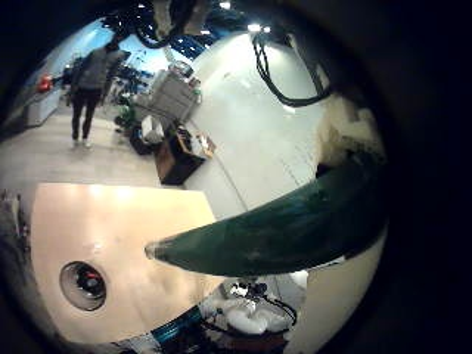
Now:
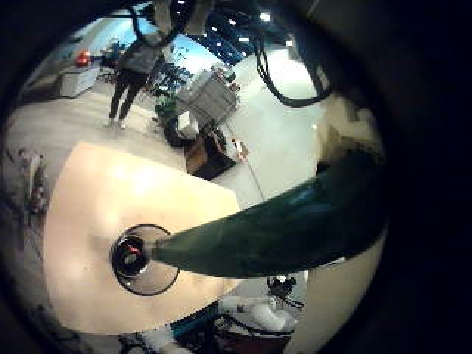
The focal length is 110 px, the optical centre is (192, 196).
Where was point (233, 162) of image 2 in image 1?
[202, 159]
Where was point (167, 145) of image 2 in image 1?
[134, 154]
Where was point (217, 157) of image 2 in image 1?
[185, 157]
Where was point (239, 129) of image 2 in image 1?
[204, 124]
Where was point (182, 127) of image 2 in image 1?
[145, 134]
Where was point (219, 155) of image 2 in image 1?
[186, 155]
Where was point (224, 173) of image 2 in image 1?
[195, 172]
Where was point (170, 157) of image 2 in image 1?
[139, 166]
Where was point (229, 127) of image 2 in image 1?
[193, 123]
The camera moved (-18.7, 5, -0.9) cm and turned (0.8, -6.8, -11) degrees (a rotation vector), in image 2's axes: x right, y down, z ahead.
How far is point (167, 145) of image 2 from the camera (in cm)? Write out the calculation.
Same point in image 1: (134, 154)
Lens distortion: too large to triangulate
Depth ≈ 185.0 cm
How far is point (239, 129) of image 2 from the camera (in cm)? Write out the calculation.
Same point in image 1: (204, 124)
Lens distortion: too large to triangulate
Depth ≈ 163.8 cm
